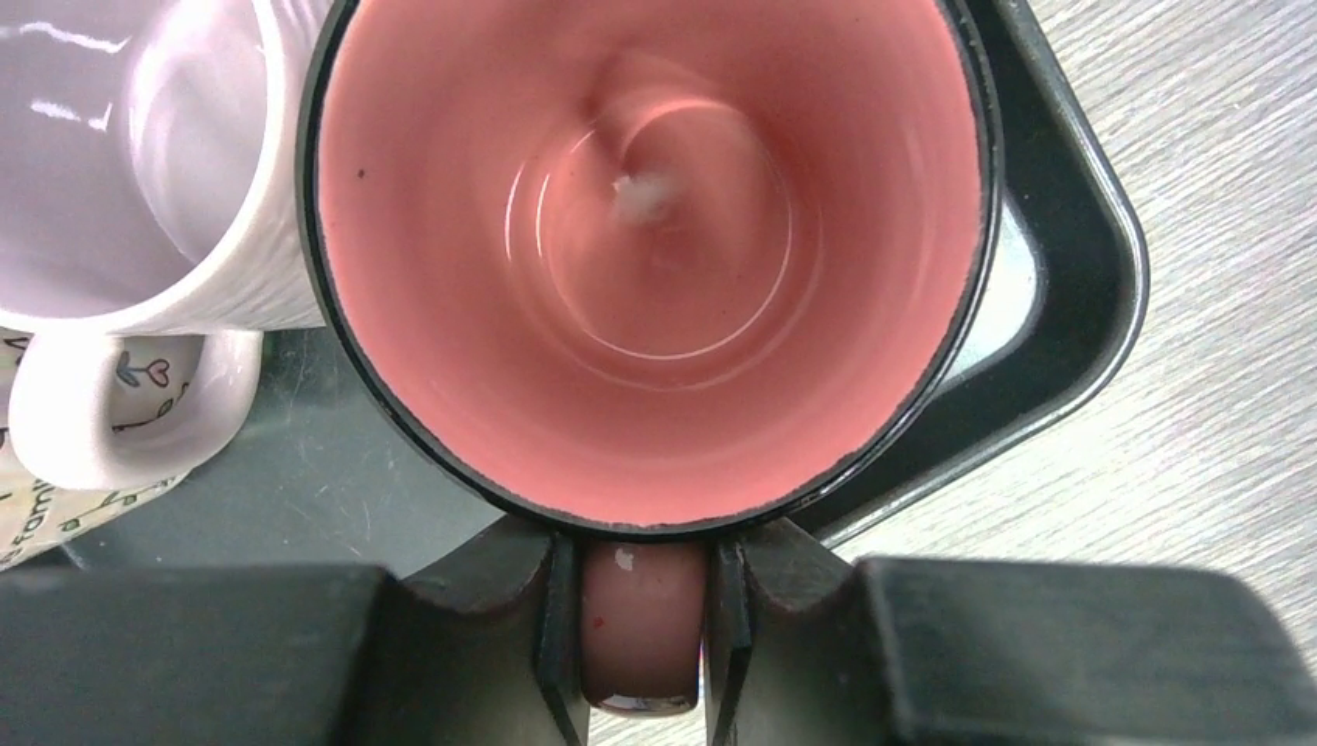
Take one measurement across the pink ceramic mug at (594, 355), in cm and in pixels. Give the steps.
Actual span ≈ 7.7 cm
Endpoints: (351, 355), (951, 355)
Apparent span = 951 − 351 = 600 px
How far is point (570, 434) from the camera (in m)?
0.11
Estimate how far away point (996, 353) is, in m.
0.20
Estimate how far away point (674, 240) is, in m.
0.13
